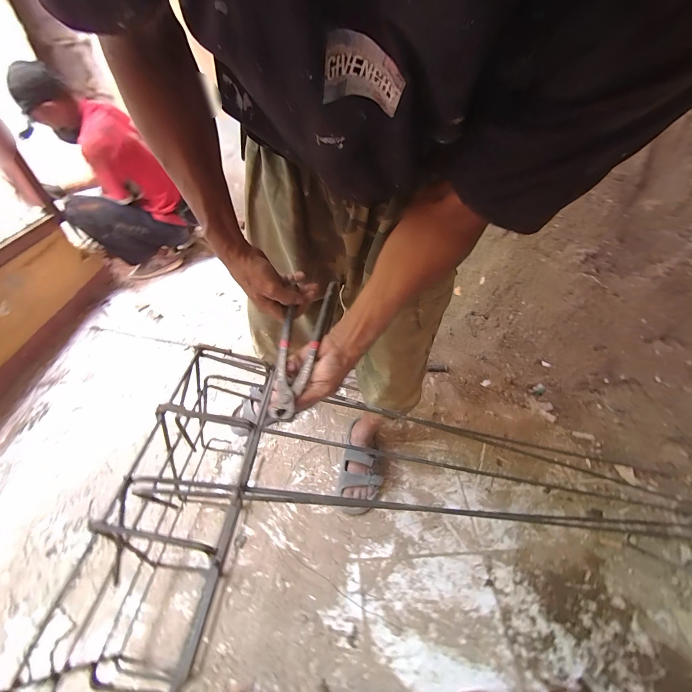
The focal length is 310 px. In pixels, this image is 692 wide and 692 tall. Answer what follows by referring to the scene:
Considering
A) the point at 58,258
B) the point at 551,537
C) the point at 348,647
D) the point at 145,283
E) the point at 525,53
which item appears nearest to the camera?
the point at 525,53

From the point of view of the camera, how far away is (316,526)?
0.814 metres

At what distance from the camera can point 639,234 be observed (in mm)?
1138

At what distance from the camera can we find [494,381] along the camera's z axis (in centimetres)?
112.2

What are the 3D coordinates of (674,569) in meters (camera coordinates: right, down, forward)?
(0.763, 0.519, 0.739)

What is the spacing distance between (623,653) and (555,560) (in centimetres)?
17.4

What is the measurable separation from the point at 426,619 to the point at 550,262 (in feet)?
3.828

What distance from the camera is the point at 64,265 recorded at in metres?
1.349

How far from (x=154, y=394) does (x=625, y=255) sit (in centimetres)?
178.6

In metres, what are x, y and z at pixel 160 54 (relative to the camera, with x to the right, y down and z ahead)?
(-0.175, -0.275, 0.283)

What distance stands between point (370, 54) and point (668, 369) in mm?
1307

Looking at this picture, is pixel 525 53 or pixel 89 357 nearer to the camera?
pixel 525 53

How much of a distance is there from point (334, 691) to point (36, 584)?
0.741 metres

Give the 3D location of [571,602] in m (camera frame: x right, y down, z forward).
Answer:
(0.506, 0.577, 0.712)

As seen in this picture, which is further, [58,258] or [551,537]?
[58,258]

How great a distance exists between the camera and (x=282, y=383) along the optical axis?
414 mm

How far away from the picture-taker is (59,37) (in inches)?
57.31

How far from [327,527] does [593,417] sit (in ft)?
2.925

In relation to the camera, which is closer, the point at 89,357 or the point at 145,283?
the point at 89,357

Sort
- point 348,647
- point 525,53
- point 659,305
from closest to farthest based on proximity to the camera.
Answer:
point 525,53 < point 348,647 < point 659,305

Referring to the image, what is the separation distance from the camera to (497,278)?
118.9 cm

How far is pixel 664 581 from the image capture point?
0.739 meters

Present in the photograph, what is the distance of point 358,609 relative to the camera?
0.702 meters
